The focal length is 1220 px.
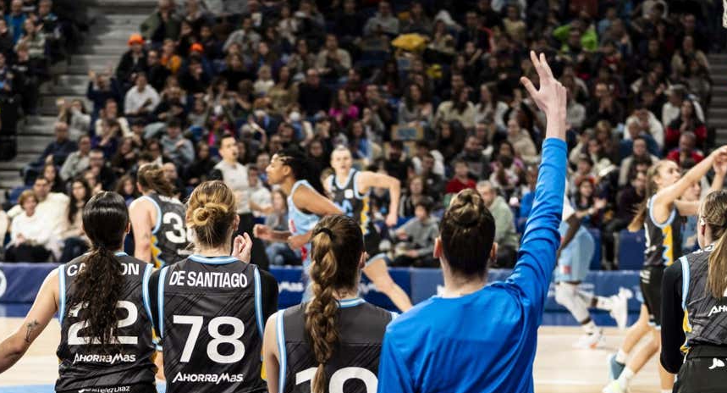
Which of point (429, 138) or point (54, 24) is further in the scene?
point (54, 24)

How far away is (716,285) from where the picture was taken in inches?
215

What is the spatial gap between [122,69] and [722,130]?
10120 mm

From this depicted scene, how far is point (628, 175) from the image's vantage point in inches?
665

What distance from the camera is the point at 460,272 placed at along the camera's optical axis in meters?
3.58

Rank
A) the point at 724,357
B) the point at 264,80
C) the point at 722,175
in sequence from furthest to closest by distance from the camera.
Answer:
the point at 264,80 > the point at 722,175 > the point at 724,357

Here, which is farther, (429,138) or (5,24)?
(5,24)

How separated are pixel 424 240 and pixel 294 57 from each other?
5128mm

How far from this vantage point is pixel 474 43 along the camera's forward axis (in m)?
20.3

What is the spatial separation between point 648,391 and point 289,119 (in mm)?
9306

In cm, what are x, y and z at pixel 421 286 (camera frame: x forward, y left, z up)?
(1578, -75, -116)

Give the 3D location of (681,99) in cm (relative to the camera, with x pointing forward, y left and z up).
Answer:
(1822, -471, 143)

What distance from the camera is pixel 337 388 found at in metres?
4.30

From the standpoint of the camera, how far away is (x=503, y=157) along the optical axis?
17.1 meters

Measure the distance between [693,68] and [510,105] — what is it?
2925 mm

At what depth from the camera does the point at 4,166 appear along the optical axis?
2102 cm

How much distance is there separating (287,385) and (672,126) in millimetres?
14573

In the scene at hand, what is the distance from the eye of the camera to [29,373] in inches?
458

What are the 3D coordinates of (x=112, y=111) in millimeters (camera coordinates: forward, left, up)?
(19410, 3994, 1356)

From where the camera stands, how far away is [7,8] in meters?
23.0

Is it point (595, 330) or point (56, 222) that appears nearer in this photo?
point (595, 330)

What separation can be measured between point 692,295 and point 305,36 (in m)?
16.0

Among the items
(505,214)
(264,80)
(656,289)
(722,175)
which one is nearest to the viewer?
(722,175)
